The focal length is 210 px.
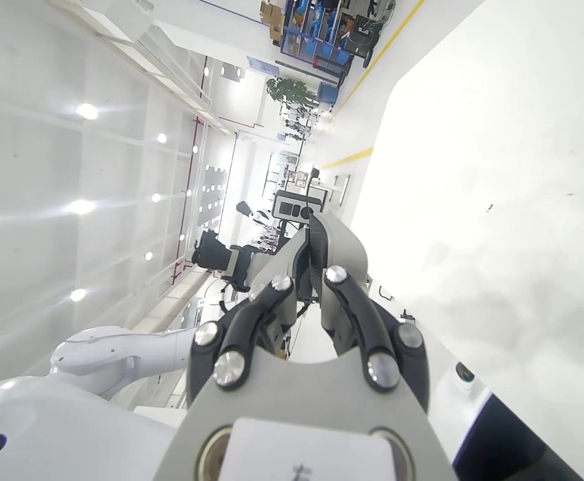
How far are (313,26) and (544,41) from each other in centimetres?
490.7

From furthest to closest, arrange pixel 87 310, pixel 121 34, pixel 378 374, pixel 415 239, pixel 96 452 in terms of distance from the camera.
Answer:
pixel 87 310 → pixel 121 34 → pixel 415 239 → pixel 96 452 → pixel 378 374

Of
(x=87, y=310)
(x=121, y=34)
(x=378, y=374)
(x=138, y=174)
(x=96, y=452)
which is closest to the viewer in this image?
(x=378, y=374)

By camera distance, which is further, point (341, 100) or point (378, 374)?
point (341, 100)

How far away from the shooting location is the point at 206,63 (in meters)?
6.298

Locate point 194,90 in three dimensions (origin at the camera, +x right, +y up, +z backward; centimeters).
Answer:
(-332.5, 387.8, -587.1)

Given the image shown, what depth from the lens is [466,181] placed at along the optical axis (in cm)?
32.6

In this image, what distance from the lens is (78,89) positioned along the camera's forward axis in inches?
140.93

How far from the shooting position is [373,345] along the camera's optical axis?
6.3 centimetres

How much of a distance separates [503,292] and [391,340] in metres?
0.272

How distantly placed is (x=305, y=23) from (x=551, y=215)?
5.124m

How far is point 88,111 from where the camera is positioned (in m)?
3.802

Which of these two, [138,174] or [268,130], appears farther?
[268,130]

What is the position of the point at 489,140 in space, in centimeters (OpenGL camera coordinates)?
(27.1, 12.6, -30.6)

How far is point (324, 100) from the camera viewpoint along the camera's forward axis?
486.5 centimetres

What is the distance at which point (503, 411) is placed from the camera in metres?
0.465

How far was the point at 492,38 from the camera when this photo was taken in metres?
0.341

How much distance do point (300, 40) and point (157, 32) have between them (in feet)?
10.322

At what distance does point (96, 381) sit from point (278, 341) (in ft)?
1.882

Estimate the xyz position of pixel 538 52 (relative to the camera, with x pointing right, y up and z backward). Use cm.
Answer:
(30.1, 22.7, -26.4)

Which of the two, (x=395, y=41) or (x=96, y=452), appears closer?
(x=96, y=452)

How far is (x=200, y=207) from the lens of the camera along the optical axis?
7357 millimetres

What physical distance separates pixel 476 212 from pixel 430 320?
0.600 ft
